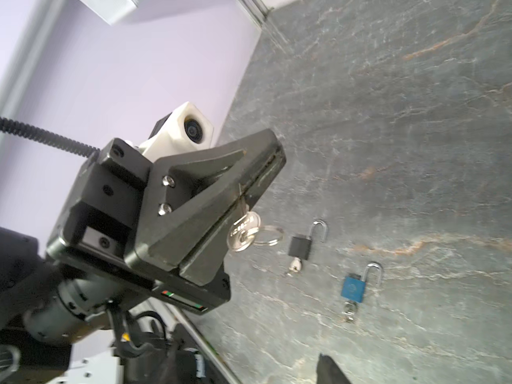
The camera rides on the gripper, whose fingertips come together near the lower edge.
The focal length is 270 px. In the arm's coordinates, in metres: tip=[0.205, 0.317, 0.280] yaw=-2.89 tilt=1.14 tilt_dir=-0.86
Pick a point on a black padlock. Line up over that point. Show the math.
Black padlock: at (300, 247)
Where the gripper would land: (431, 366)
Offset right in the picture ≈ -0.126 m
Offset up in the picture ≈ 0.150 m
Picture right, in the arm's axes = (cos(yaw), sin(yaw)) = (cos(-2.89), sin(-2.89)) = (-0.969, -0.249)
Picture up, in the arm's axes = (-sin(yaw), cos(yaw)) = (0.249, -0.969)
Move = offset right · picture right + offset up · picture up = -0.126 · (-0.969, -0.249) + 0.150 · (0.249, -0.969) = (0.159, -0.114) m
Goal = tip + move = (0.205, 0.317) + (0.159, -0.114) = (0.364, 0.203) m
Length of the move = √(0.159² + (-0.114)²) = 0.196 m
Lined up before the move (within 0.02 m)? 0.196 ≥ 0.02, so no
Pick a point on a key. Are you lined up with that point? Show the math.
Key: at (243, 233)
Where the gripper would land: (431, 366)
Offset right in the picture ≈ -0.001 m
Offset up in the picture ≈ 0.051 m
Picture right, in the arm's axes = (cos(yaw), sin(yaw)) = (cos(-2.89), sin(-2.89)) = (-0.969, -0.249)
Picture up, in the arm's axes = (-sin(yaw), cos(yaw)) = (0.249, -0.969)
Move = offset right · picture right + offset up · picture up = -0.001 · (-0.969, -0.249) + 0.051 · (0.249, -0.969) = (0.014, -0.049) m
Goal = tip + move = (0.205, 0.317) + (0.014, -0.049) = (0.219, 0.268) m
Length of the move = √(0.014² + (-0.049)²) = 0.051 m
Lined up (within 0.02 m)? 0.051 ≥ 0.02, so no
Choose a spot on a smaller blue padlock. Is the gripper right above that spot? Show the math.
Smaller blue padlock: at (353, 287)
Where the gripper would land: (431, 366)
Offset right in the picture ≈ -0.057 m
Offset up in the picture ≈ 0.082 m
Picture right, in the arm's axes = (cos(yaw), sin(yaw)) = (cos(-2.89), sin(-2.89)) = (-0.969, -0.249)
Picture up, in the arm's axes = (-sin(yaw), cos(yaw)) = (0.249, -0.969)
Move = offset right · picture right + offset up · picture up = -0.057 · (-0.969, -0.249) + 0.082 · (0.249, -0.969) = (0.076, -0.065) m
Goal = tip + move = (0.205, 0.317) + (0.076, -0.065) = (0.281, 0.252) m
Length of the move = √(0.076² + (-0.065)²) = 0.100 m
Lined up (within 0.02 m)? 0.100 ≥ 0.02, so no
